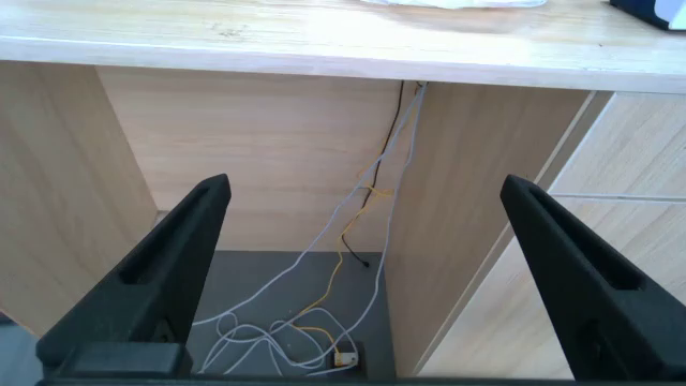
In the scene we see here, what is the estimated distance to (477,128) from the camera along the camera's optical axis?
0.554 metres

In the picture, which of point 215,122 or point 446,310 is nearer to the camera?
point 446,310

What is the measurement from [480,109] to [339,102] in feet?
1.186

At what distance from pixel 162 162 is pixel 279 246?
1.531 feet

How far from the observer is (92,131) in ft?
2.497

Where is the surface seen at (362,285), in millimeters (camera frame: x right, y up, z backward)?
(73, -287, -1160)

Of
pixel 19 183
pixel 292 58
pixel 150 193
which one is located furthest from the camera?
pixel 150 193

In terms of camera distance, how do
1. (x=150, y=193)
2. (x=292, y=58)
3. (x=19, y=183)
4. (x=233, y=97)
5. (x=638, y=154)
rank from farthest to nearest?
1. (x=150, y=193)
2. (x=233, y=97)
3. (x=19, y=183)
4. (x=638, y=154)
5. (x=292, y=58)

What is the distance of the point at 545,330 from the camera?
2.183 feet

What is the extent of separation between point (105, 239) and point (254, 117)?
44.7 cm

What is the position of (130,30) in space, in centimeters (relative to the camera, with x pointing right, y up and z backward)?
(-17.0, 13.5, -28.6)

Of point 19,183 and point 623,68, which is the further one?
point 19,183

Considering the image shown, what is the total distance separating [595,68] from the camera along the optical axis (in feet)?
0.988

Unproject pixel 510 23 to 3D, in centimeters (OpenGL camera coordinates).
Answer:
(15.6, 16.0, -32.2)

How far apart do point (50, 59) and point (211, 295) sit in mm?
935

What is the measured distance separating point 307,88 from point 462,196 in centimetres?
41.5

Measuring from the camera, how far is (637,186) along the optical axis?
1.405ft

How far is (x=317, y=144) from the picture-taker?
0.907 metres

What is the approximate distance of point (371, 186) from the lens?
3.319 feet

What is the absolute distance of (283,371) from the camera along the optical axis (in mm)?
1005

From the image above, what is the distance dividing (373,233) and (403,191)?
256 mm

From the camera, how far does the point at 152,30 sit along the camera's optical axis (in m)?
0.286

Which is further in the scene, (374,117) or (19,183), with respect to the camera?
(374,117)
